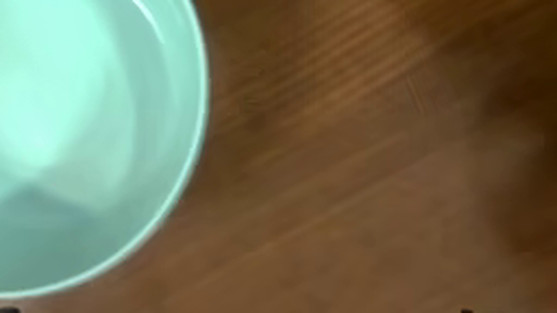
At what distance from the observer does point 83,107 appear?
0.241 meters

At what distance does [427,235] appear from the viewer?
0.806 feet

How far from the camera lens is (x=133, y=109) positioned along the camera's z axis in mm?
241

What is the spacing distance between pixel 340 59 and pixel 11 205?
123 millimetres

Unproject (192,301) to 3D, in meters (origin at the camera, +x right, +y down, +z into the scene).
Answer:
(-0.030, 0.049, 0.248)

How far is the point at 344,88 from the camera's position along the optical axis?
24.1cm

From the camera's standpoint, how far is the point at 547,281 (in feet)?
0.810

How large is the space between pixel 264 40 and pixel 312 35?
16 mm

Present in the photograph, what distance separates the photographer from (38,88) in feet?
0.789

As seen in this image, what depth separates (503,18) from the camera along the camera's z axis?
9.42 inches

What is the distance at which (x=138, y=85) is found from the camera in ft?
0.788

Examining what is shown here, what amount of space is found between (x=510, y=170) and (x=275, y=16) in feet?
0.314

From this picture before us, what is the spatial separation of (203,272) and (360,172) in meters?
0.064

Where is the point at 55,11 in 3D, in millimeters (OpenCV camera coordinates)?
(-77, -50, 237)

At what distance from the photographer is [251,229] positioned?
0.806 ft

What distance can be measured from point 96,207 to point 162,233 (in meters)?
0.024

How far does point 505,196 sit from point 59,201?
0.152 m

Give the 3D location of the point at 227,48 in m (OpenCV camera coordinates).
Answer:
(-0.018, -0.037, 0.241)
